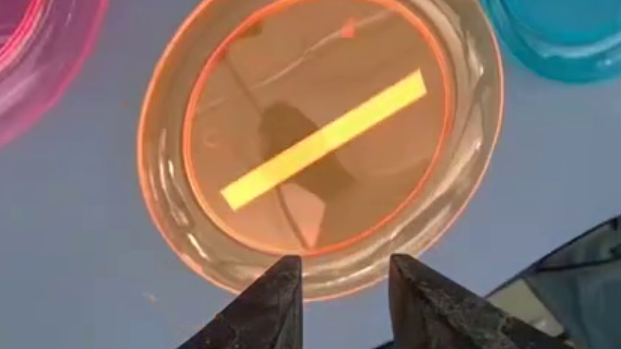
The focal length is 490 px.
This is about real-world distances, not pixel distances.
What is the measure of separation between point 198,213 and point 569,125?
0.185 metres

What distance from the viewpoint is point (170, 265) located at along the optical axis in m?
0.209

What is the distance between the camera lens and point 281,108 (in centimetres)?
18.8

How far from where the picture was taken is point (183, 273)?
21.3 centimetres

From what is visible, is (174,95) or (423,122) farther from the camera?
(423,122)

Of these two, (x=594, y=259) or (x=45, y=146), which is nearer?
(x=45, y=146)

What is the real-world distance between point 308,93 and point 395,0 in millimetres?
47

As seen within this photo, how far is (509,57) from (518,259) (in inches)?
4.94

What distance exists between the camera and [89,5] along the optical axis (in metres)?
0.152

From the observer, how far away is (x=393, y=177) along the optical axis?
0.729 feet

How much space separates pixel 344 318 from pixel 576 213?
0.146m

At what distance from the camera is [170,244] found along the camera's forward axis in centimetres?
19.3

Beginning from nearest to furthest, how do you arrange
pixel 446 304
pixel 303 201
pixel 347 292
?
pixel 446 304 → pixel 303 201 → pixel 347 292

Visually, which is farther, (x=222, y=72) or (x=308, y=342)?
(x=308, y=342)

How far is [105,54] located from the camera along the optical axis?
161 mm

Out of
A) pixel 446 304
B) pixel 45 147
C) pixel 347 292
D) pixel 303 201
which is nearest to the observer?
pixel 446 304

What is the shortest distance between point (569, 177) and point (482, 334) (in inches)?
8.99

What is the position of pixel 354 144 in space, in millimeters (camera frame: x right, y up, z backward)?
(18, 12, -207)

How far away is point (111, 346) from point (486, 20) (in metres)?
0.217

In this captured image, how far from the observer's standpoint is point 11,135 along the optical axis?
162 millimetres

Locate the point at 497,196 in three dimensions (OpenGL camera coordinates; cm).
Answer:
(9.6, -1.2, -25.2)

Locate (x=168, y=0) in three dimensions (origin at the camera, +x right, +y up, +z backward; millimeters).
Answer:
(-47, 57, -160)

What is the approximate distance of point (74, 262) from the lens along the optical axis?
19.3cm
